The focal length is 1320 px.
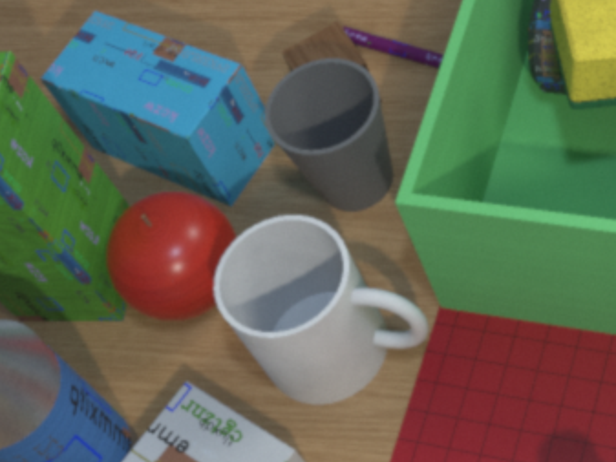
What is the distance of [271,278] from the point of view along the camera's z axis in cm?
79.2

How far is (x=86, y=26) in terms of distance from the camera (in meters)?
0.89

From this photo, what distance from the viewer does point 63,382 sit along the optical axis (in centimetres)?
72.0

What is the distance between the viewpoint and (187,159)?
0.85m

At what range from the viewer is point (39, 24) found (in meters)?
1.02

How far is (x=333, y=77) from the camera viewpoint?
82.3 centimetres

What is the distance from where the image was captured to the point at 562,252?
687 millimetres

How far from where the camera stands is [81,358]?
85.3cm

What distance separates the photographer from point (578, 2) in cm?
70.7
